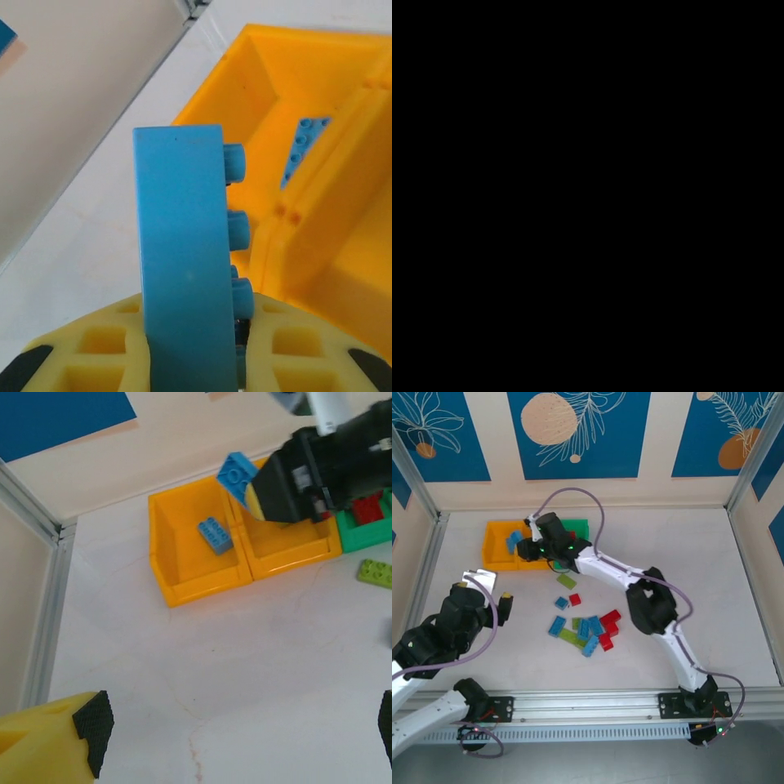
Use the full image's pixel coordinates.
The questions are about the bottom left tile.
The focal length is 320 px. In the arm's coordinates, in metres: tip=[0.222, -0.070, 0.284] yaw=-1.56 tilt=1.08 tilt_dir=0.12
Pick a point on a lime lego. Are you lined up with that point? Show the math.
Lime lego: at (387, 573)
Spot straight below the gripper: (302, 783)
Offset right in the picture ≈ 0.133 m
Offset up in the picture ≈ 0.225 m
Picture right, in the arm's axes = (cos(yaw), sin(yaw)) = (cos(-1.56), sin(-1.56)) = (0.011, -1.000)
Picture up, in the arm's axes = (-sin(yaw), cos(yaw)) = (1.000, 0.011)
Move = offset right · picture right + offset up · picture up = 0.133 · (0.011, -1.000) + 0.225 · (1.000, 0.011) = (0.226, -0.131) m
New position = tip + move = (0.222, -0.070) + (0.226, -0.131) = (0.448, -0.201) m
Length of the move = √(0.226² + (-0.131)²) = 0.261 m
Lined up (within 0.02 m)? 0.261 ≥ 0.02, so no
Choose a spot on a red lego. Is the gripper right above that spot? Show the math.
Red lego: at (366, 509)
Spot straight below the gripper: (302, 783)
Offset right in the picture ≈ 0.128 m
Offset up in the picture ≈ 0.322 m
Picture right, in the arm's axes = (cos(yaw), sin(yaw)) = (cos(-1.56), sin(-1.56)) = (0.011, -1.000)
Picture up, in the arm's axes = (-sin(yaw), cos(yaw)) = (1.000, 0.011)
Move = offset right · picture right + offset up · picture up = 0.128 · (0.011, -1.000) + 0.322 · (1.000, 0.011) = (0.323, -0.124) m
New position = tip + move = (0.222, -0.070) + (0.323, -0.124) = (0.545, -0.194) m
Length of the move = √(0.323² + (-0.124)²) = 0.346 m
Lined up (within 0.02 m)? 0.346 ≥ 0.02, so no
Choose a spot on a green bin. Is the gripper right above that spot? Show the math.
Green bin: at (385, 532)
Spot straight below the gripper: (302, 783)
Offset right in the picture ≈ 0.138 m
Offset up in the picture ≈ 0.268 m
Picture right, in the arm's axes = (cos(yaw), sin(yaw)) = (cos(-1.56), sin(-1.56)) = (0.011, -1.000)
Picture up, in the arm's axes = (-sin(yaw), cos(yaw)) = (1.000, 0.011)
Move = offset right · picture right + offset up · picture up = 0.138 · (0.011, -1.000) + 0.268 · (1.000, 0.011) = (0.270, -0.135) m
New position = tip + move = (0.222, -0.070) + (0.270, -0.135) = (0.492, -0.205) m
Length of the move = √(0.270² + (-0.135)²) = 0.302 m
Lined up (within 0.02 m)? 0.302 ≥ 0.02, so no
